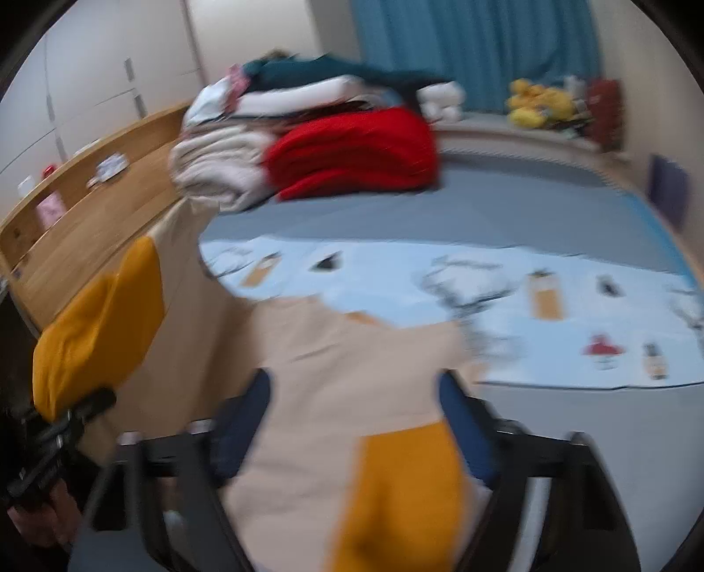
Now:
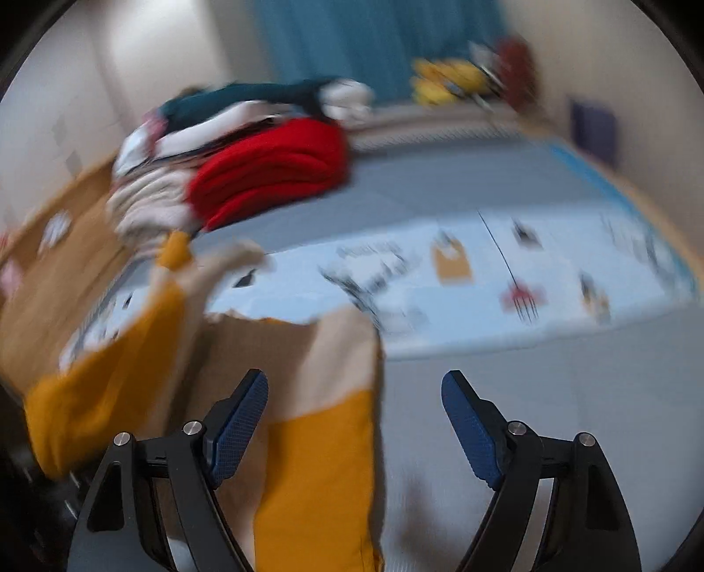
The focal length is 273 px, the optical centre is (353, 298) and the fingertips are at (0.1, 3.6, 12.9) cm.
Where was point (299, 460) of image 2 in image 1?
[395, 477]
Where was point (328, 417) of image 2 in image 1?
[427, 435]
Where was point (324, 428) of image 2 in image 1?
[423, 446]
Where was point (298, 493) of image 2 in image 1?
[390, 512]
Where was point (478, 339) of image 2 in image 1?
[565, 378]
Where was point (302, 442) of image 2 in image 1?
[399, 458]
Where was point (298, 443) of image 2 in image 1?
[394, 458]
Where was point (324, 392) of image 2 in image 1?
[426, 408]
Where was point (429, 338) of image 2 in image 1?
[523, 369]
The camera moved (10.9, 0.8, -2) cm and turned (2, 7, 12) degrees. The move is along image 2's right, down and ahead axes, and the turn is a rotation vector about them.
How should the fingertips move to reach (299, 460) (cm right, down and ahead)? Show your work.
In image 1: (395, 477)
Lens distortion: too large to triangulate
Depth by eye ~ 25.2 cm
Right of the camera ~ -5.8 cm
Down from the camera ~ 17.4 cm
From the fingertips = (right, down, depth) - fingertips = (-5.8, 17.4, 25.2) - (0.1, 3.6, 12.9) = (-5.9, 13.8, 12.3) cm
Between the fingers? no
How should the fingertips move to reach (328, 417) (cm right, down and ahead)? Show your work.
In image 1: (427, 435)
Lens distortion: too large to triangulate
Depth by eye ~ 28.6 cm
Right of the camera ~ -2.8 cm
Down from the camera ~ 13.4 cm
From the fingertips = (right, down, depth) - fingertips = (-2.8, 13.4, 28.6) - (0.1, 3.6, 12.9) = (-2.9, 9.8, 15.7) cm
Between the fingers? no
